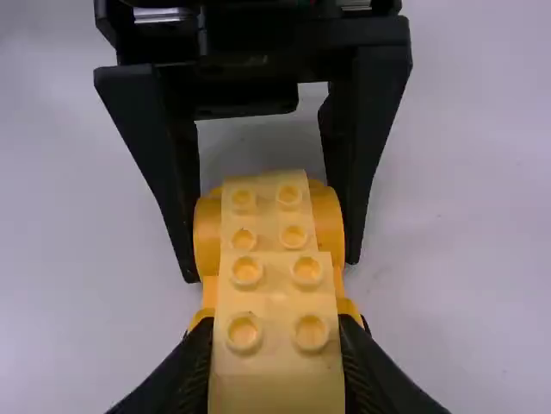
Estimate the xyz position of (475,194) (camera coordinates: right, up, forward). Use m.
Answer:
(0.095, 0.008, 0.160)

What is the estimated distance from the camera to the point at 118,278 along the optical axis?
146mm

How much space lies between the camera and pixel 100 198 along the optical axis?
169 millimetres

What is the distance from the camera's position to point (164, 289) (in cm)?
14.3

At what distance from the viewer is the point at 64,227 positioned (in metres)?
0.161

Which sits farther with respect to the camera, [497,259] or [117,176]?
[117,176]

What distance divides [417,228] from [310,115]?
0.286ft

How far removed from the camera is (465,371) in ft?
0.397

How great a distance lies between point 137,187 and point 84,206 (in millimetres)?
27

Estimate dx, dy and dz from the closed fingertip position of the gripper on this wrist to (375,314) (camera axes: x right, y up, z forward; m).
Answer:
(0.039, -0.006, 0.038)

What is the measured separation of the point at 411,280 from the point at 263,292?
0.254 feet

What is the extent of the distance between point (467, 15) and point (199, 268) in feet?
0.853

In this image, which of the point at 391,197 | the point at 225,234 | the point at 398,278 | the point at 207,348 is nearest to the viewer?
the point at 207,348

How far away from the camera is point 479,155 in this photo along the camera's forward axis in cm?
17.3

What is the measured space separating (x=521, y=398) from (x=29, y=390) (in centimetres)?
17.7

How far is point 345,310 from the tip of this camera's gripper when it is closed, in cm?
2.1

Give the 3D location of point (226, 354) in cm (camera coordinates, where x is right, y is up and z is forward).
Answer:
(-1.2, -3.4, 8.0)

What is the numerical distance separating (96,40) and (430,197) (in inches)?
9.89

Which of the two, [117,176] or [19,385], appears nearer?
[19,385]

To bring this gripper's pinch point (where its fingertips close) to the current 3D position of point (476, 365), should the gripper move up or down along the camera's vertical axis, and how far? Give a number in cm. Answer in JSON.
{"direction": "down", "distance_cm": 2.1}

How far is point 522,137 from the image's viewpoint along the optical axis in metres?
0.178

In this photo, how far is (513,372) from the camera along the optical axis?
0.120 m

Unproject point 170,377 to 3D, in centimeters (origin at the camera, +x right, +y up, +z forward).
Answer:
(-1.9, -3.1, 6.2)

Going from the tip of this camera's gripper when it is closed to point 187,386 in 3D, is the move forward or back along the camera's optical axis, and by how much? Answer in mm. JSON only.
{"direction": "back", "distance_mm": 32}

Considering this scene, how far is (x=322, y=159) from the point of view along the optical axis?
177 mm

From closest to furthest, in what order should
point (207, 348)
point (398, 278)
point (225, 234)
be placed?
point (207, 348)
point (225, 234)
point (398, 278)

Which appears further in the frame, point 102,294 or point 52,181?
point 52,181
